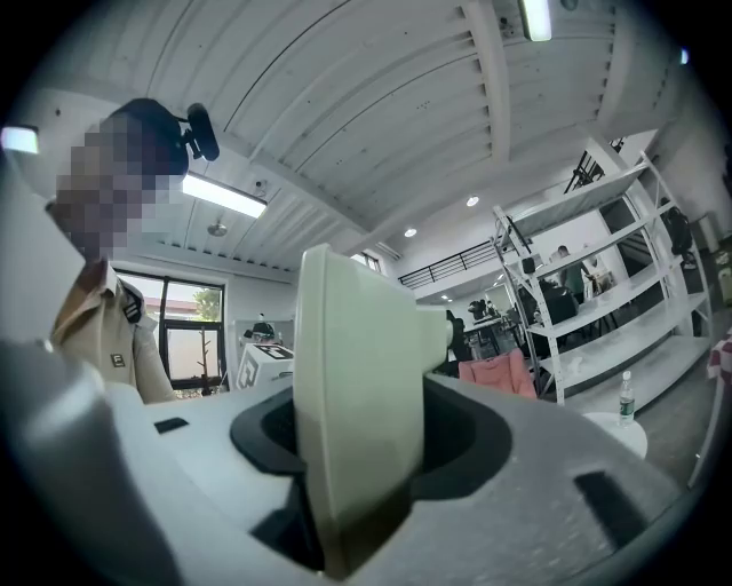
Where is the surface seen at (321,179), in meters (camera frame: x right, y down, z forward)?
(-0.471, -1.084, 1.569)

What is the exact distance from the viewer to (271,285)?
9.482 feet

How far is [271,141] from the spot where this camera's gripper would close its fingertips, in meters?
1.736

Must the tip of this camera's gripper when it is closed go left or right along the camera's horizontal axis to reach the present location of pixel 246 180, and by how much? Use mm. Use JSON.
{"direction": "left", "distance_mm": 1150}

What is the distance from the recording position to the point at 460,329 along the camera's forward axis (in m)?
2.039

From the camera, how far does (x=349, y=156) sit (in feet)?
4.570

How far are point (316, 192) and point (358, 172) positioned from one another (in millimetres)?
486

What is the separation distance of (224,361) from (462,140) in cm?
429.3

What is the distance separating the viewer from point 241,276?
2.489 m

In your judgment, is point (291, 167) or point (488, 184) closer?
point (291, 167)

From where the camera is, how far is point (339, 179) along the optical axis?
1.623 meters

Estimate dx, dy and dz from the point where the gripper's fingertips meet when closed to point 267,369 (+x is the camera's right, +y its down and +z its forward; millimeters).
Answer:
(-108, 43, 63)

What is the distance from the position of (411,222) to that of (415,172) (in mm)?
649

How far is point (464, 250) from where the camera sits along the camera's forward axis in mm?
6449

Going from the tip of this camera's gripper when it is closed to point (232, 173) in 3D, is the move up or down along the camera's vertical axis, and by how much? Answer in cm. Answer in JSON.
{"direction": "up", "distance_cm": 107.7}

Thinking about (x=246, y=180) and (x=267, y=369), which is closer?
(x=267, y=369)

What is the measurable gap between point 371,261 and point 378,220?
4921 mm

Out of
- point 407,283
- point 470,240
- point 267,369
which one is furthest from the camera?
point 407,283

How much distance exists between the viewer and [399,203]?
2164 millimetres

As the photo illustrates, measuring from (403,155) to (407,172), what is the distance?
24.2cm

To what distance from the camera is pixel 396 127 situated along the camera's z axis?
1.185m

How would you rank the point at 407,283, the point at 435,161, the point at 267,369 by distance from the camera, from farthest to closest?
the point at 407,283
the point at 435,161
the point at 267,369

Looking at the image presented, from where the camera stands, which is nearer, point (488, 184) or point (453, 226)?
point (488, 184)

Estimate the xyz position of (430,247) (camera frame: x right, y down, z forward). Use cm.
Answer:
(273.4, -163.1, 718.7)

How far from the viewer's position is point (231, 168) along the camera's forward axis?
3.689 feet

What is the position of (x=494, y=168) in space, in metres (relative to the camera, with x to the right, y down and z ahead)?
(1.438, -1.321, 1.469)

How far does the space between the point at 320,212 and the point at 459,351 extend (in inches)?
97.08
